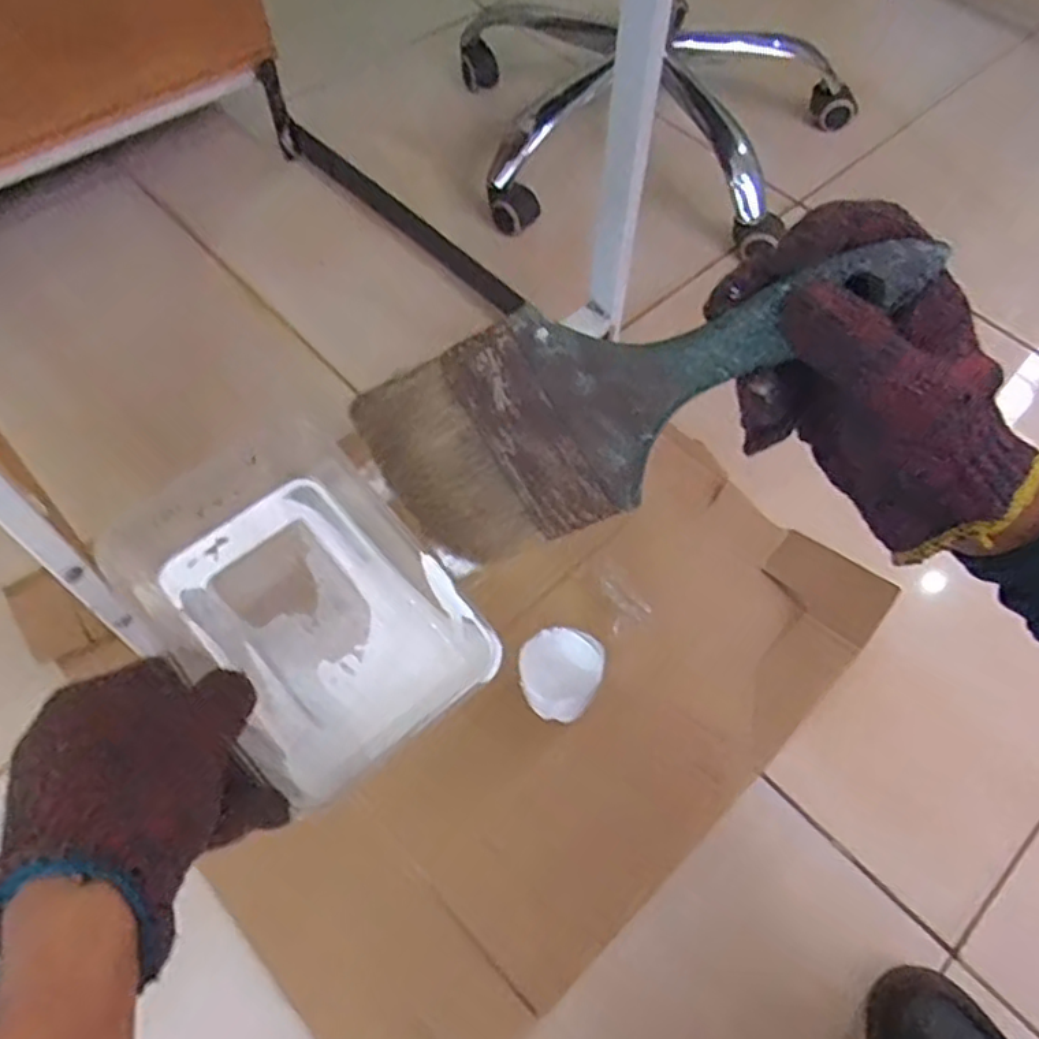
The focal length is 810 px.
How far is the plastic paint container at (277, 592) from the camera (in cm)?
41.0
